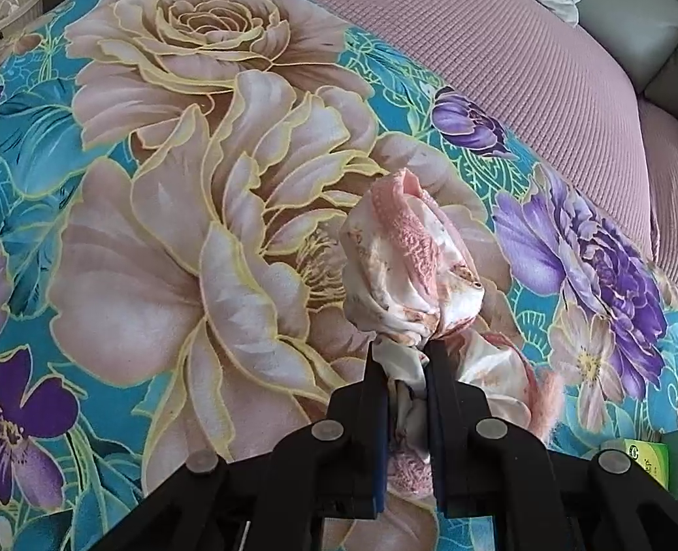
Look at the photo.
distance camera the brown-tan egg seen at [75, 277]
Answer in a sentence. I don't see any brown-tan egg in this image.
